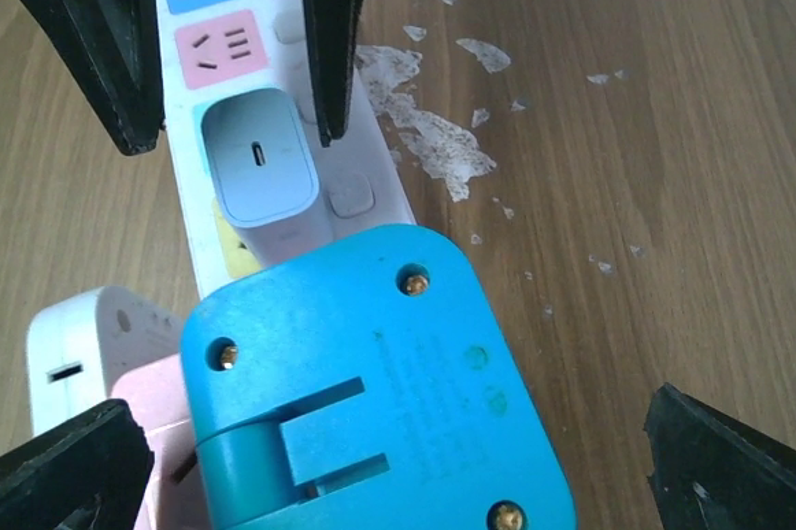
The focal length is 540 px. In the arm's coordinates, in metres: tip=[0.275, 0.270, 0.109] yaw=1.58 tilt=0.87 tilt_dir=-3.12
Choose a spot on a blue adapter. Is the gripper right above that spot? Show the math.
Blue adapter: at (371, 437)
Where the gripper would land: (396, 428)
Gap right in the image ≈ -0.004 m
Gap up in the image ≈ -0.003 m
Image right, in the arm's axes = (cos(yaw), sin(yaw)) = (cos(1.58), sin(1.58)) = (-0.009, 1.000)
Image up, in the arm's axes = (-sin(yaw), cos(yaw)) = (-1.000, -0.009)
Move = gap right × image right + gap up × image up = -0.004 × (-0.009, 1.000) + (-0.003) × (-1.000, -0.009) = (0.003, -0.004) m
Goal = tip + move = (0.275, 0.270) + (0.003, -0.004) = (0.278, 0.266) m
Distance to move = √(0.003² + (-0.004)²) = 0.005 m
Lined up (within 0.02 m)? 0.005 < 0.02, so yes
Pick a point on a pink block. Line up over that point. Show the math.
Pink block: at (219, 49)
Where the gripper would land: (396, 428)
Gap right in the image ≈ -0.073 m
Gap up in the image ≈ 0.153 m
Image right, in the arm's axes = (cos(yaw), sin(yaw)) = (cos(1.58), sin(1.58)) = (-0.009, 1.000)
Image up, in the arm's axes = (-sin(yaw), cos(yaw)) = (-1.000, -0.009)
Move = gap right × image right + gap up × image up = -0.073 × (-0.009, 1.000) + 0.153 × (-1.000, -0.009) = (-0.152, -0.074) m
Goal = tip + move = (0.275, 0.270) + (-0.152, -0.074) = (0.123, 0.196) m
Distance to move = √((-0.152)² + (-0.074)²) = 0.169 m
Lined up before the move (within 0.02 m)? 0.169 ≥ 0.02, so no
